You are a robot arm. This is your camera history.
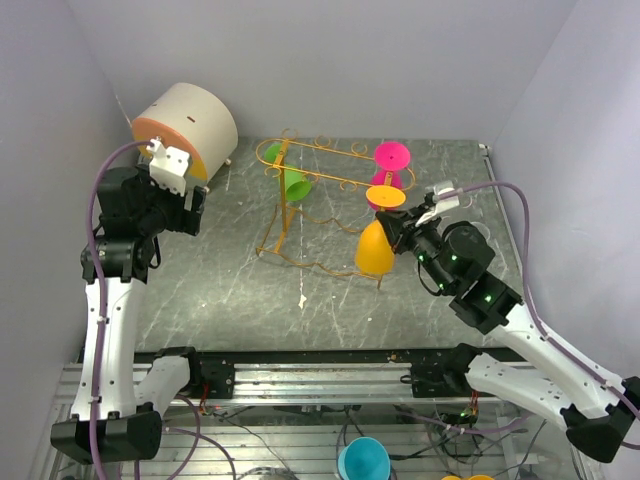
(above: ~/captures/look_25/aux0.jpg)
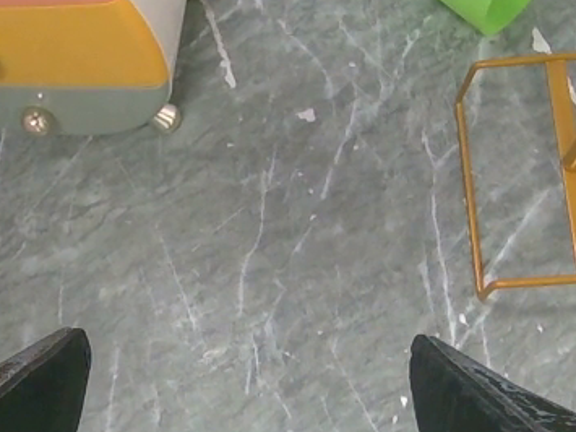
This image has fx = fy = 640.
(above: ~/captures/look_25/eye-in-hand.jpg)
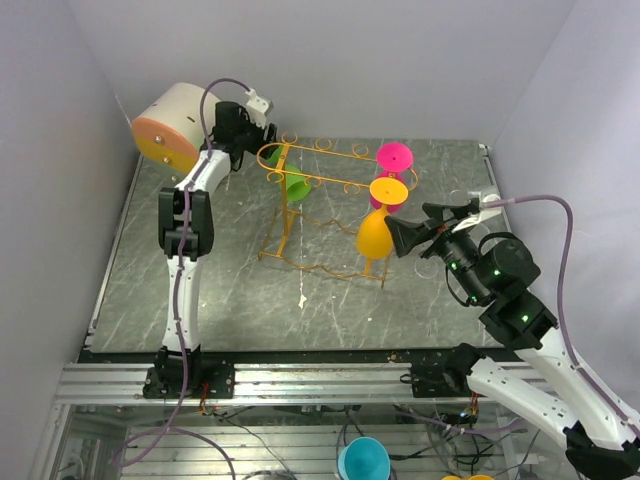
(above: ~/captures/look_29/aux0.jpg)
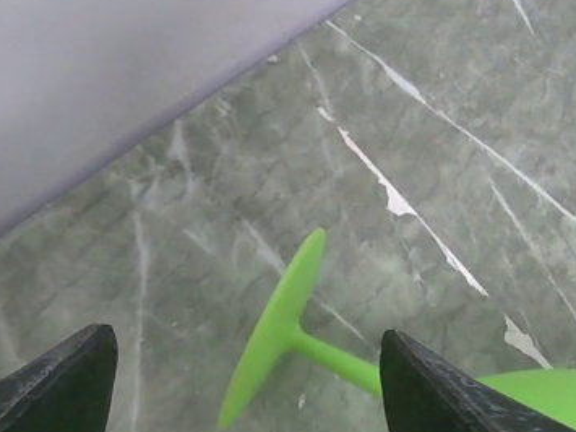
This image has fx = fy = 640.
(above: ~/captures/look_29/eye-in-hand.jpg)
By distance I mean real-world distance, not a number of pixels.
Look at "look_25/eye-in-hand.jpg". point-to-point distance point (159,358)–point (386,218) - 190 millimeters.
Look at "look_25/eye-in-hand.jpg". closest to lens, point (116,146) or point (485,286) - Point (485,286).
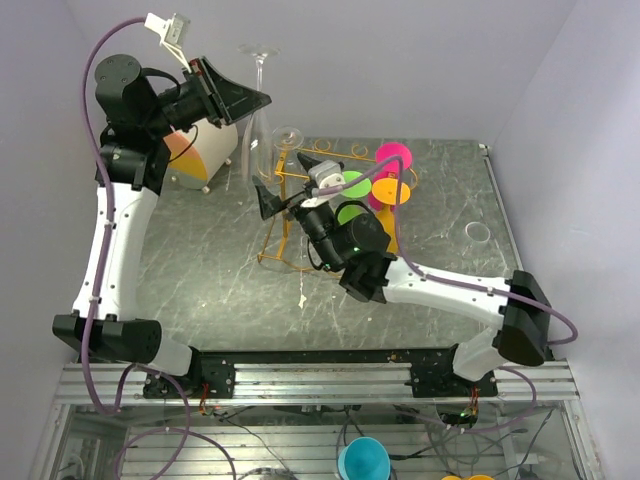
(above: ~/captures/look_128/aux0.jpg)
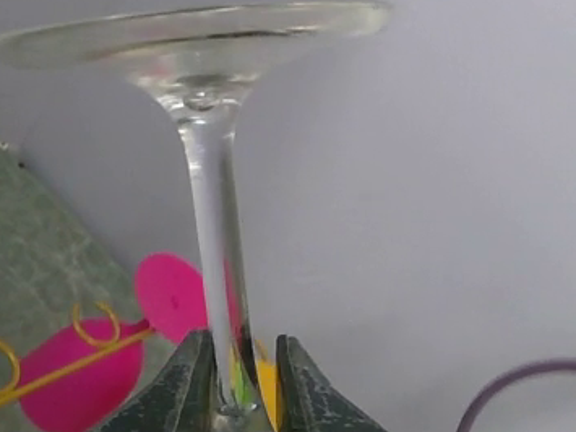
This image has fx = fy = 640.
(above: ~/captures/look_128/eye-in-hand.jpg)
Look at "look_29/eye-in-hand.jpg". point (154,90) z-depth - 277 millimeters.
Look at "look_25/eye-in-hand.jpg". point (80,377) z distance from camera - 145 millimeters.
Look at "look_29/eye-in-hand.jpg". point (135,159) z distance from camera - 278 millimeters.
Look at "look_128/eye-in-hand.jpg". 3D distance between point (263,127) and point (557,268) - 420 millimeters.
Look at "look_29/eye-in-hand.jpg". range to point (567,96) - 291 millimeters.
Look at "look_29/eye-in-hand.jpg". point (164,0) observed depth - 264 millimeters.
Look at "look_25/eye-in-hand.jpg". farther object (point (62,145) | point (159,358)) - Point (62,145).
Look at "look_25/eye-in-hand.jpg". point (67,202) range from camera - 498 millimeters.
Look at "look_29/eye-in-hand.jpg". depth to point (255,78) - 294 millimeters.
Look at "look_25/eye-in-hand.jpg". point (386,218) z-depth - 457 millimeters.
